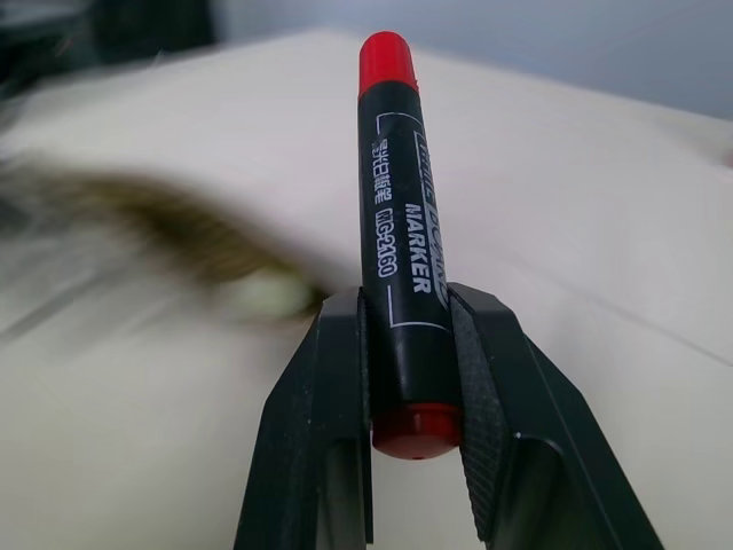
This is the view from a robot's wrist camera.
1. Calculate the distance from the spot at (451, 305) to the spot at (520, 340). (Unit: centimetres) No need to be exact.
I'd say 2 centimetres.
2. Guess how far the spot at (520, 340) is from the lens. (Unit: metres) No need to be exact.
Roughly 0.07 metres from the viewpoint.
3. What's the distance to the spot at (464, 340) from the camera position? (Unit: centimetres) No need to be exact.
It's 8 centimetres away.
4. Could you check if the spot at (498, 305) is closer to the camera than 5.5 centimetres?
no
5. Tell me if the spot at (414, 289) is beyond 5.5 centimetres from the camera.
yes
